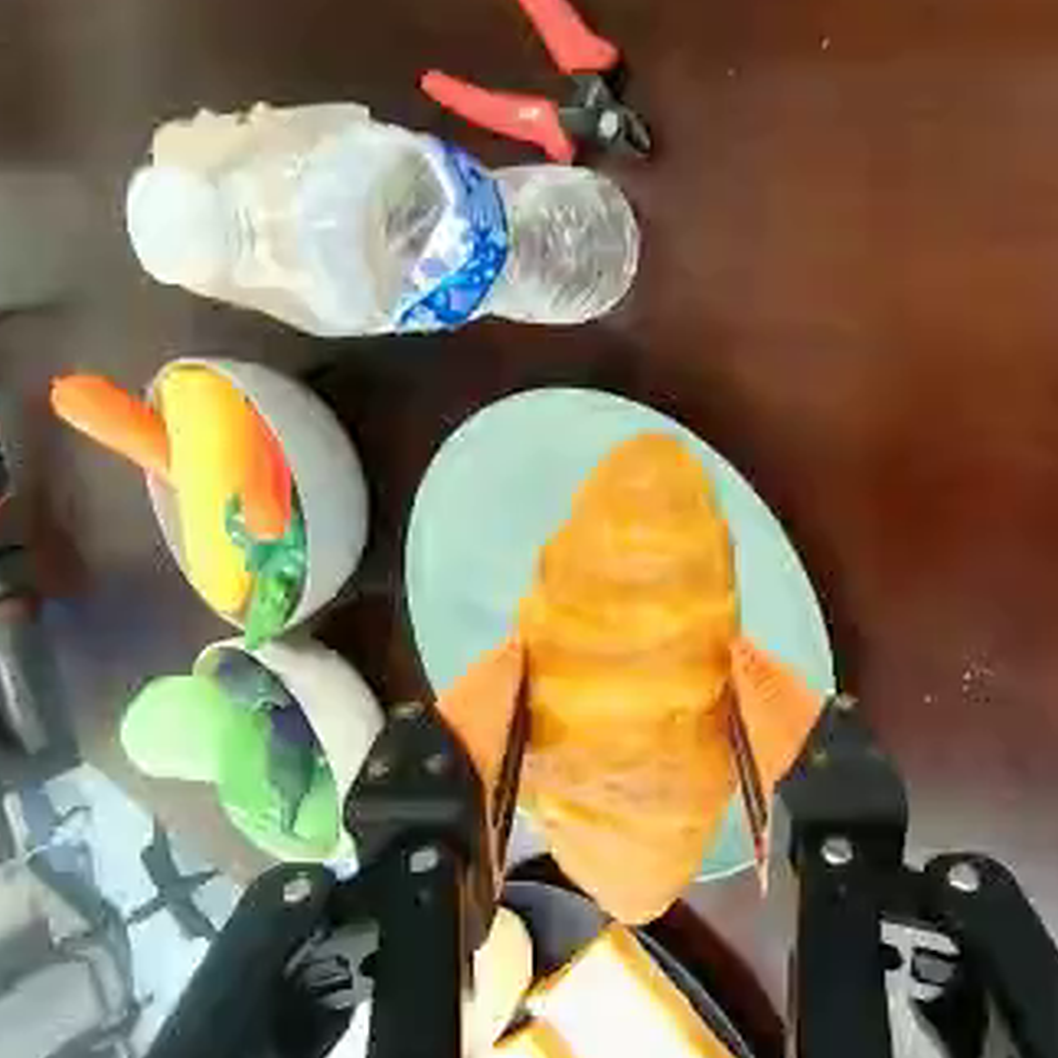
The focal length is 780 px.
For the ridged golden croissant, the width is 4.6 cm.
Measured from the camera, the plate @ 507,471 is 38.6 cm away.
Measured from the camera, the farther of the ridged golden croissant and the bowl @ 318,452 is the bowl.
